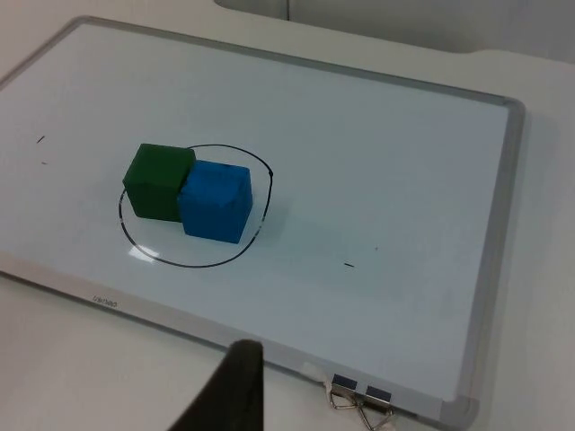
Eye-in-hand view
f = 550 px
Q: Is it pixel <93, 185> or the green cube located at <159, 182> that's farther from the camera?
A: Pixel <93, 185>
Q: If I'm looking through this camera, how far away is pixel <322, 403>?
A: 39.2cm
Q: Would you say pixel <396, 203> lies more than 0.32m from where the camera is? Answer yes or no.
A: Yes
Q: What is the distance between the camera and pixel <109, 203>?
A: 52.1cm
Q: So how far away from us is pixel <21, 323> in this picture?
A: 44.1cm
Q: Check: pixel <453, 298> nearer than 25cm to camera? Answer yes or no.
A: No
